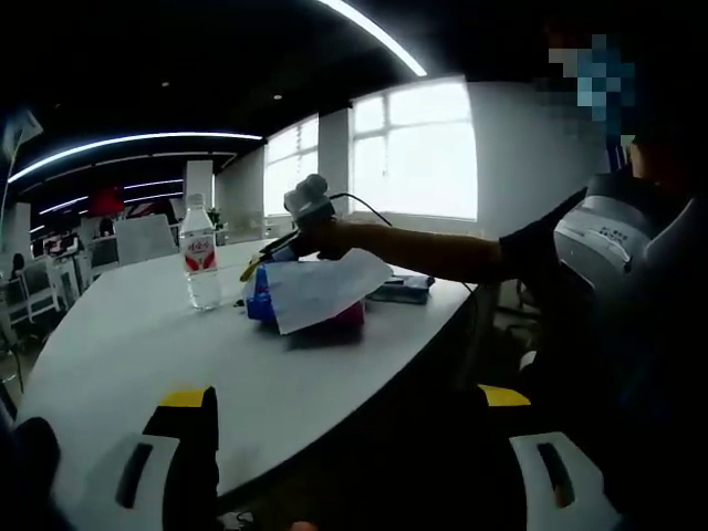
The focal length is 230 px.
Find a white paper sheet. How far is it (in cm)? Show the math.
Pixel: (323, 290)
Endpoints: (271, 300), (388, 278)
Size in the image = √((388 - 271)² + (300 - 278)²) = 119 px
True size ≈ 12.9 cm
Depth = focal length · true size / size in the image = 230 · 12.9 / 119 = 24.9 cm
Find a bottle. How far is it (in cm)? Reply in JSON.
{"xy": [200, 266], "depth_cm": 29.1}
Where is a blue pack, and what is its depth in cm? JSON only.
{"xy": [261, 302], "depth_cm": 25.3}
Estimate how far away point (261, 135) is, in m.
4.172
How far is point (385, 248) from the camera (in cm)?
34.7
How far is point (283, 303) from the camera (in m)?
0.248
